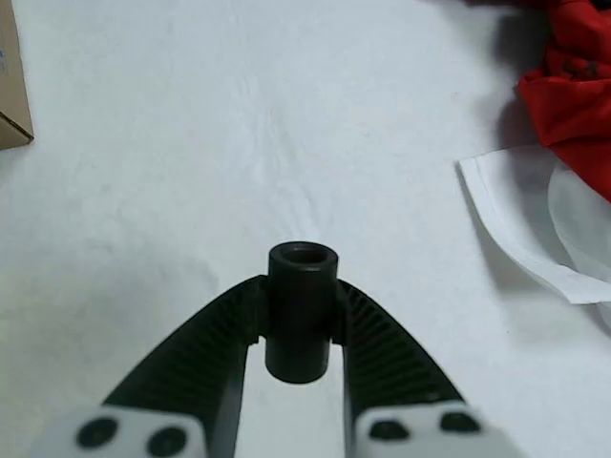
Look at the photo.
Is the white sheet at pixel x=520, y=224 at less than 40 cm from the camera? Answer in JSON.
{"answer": true}
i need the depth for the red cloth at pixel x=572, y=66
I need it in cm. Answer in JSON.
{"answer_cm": 24.8}
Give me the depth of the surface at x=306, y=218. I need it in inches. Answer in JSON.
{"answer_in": 10.5}
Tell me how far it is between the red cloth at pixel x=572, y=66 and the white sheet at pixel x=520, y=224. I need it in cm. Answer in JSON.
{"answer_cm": 9.5}
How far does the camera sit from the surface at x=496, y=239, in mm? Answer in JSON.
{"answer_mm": 266}
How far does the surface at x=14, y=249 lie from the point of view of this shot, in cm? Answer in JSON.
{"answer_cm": 25.5}
